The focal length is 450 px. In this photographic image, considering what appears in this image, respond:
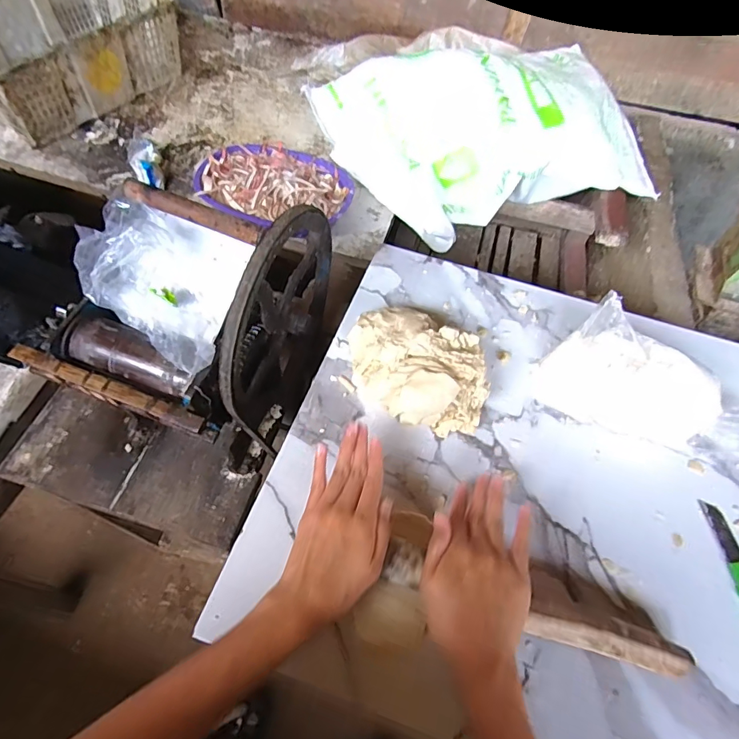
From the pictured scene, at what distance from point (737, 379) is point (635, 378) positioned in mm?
181

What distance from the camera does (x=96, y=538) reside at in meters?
1.142

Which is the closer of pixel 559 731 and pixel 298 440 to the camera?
pixel 559 731

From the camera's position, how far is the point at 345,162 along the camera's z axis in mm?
963

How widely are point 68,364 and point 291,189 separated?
1.687ft

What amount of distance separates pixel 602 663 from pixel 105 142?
1.249 metres

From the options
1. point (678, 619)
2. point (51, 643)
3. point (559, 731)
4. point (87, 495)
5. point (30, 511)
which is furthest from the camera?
point (30, 511)

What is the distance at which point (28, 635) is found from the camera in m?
1.028

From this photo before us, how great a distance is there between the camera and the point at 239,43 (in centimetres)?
126.9

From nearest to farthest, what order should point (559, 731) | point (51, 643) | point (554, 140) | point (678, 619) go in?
point (559, 731), point (678, 619), point (554, 140), point (51, 643)

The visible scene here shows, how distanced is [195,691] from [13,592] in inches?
43.31

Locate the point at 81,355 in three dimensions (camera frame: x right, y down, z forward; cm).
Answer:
(-31.4, -1.5, 49.2)

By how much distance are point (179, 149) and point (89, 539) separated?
97.6 cm

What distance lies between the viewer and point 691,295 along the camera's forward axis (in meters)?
0.905

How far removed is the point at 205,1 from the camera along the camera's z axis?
4.336ft

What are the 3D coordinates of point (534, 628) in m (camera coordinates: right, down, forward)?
(0.136, 0.213, 0.370)

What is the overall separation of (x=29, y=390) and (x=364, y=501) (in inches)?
26.23

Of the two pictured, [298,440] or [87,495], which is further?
[87,495]

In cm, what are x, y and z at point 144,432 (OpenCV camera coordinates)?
(-34.1, 9.5, 68.2)

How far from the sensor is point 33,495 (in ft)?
3.834

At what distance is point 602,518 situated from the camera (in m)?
0.439

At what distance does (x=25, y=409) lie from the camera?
737 millimetres

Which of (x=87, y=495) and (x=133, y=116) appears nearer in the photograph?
(x=87, y=495)
